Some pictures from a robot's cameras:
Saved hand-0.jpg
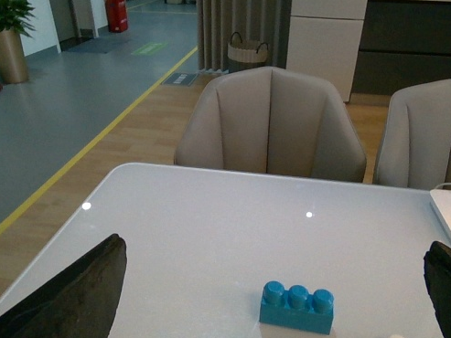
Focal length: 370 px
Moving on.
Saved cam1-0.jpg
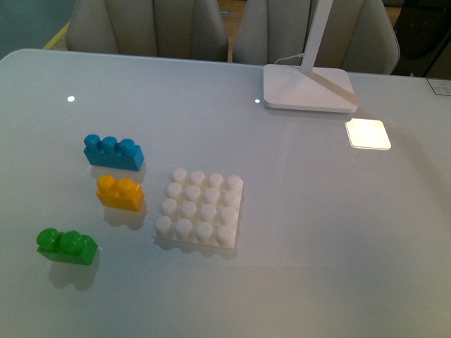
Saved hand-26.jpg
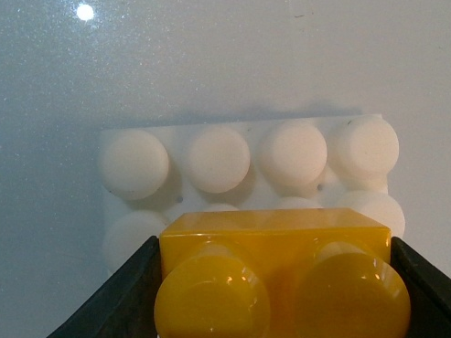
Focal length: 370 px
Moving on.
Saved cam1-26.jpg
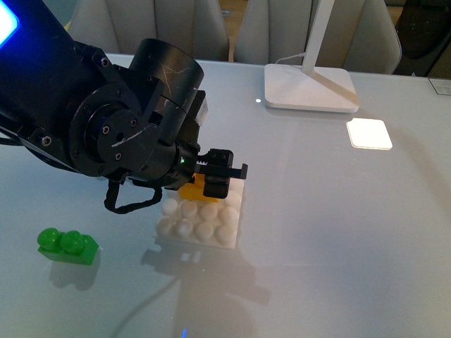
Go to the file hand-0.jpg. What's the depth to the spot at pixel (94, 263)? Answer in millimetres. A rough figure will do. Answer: 85 mm
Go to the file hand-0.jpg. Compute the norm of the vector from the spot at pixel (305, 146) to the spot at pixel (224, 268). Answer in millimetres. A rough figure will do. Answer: 430 mm
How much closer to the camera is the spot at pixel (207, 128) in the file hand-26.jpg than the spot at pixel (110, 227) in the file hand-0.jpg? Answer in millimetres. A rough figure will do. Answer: 546 mm
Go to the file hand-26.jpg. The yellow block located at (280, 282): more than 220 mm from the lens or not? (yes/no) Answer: No
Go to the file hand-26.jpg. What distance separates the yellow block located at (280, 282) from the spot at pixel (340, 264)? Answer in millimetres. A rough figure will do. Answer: 18 mm
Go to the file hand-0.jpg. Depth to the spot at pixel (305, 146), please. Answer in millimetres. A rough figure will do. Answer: 901 mm
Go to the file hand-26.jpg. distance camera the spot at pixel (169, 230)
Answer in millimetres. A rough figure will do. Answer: 95 mm
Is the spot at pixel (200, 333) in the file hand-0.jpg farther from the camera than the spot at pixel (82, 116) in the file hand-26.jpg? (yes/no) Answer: Yes
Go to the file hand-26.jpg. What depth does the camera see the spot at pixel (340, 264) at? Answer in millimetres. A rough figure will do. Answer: 76 mm
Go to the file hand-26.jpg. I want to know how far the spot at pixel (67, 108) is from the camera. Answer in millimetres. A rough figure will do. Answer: 162 mm
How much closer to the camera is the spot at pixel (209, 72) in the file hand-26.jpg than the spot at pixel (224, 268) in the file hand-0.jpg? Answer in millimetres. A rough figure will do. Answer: 423 mm
